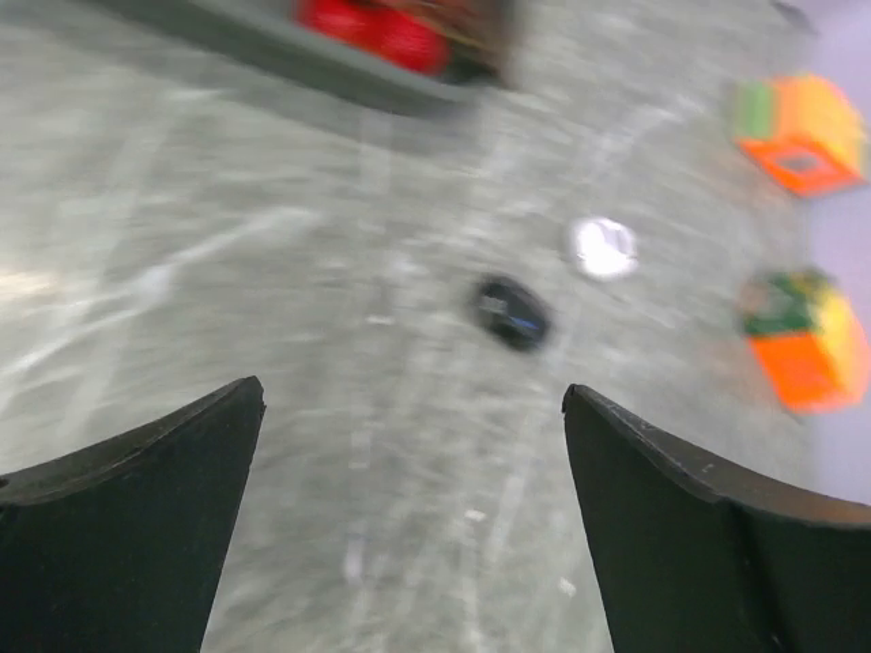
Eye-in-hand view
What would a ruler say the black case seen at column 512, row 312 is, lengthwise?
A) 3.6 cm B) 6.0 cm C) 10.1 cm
B
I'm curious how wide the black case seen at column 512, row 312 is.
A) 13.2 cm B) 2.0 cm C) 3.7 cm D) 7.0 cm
C
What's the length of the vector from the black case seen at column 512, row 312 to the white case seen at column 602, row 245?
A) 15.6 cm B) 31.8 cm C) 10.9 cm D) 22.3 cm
C
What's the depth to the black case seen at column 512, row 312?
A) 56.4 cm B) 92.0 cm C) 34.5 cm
C
